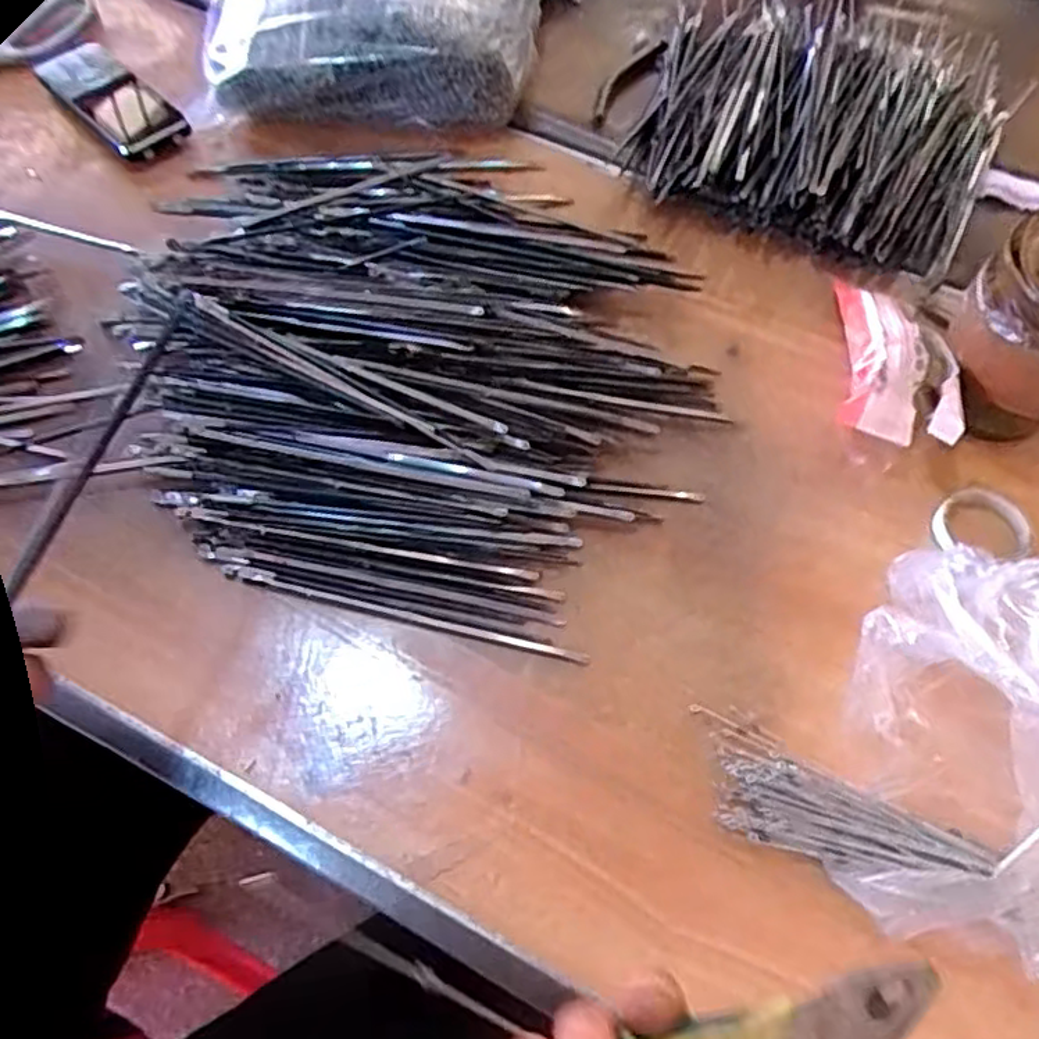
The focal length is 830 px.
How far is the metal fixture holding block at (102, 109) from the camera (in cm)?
56.8
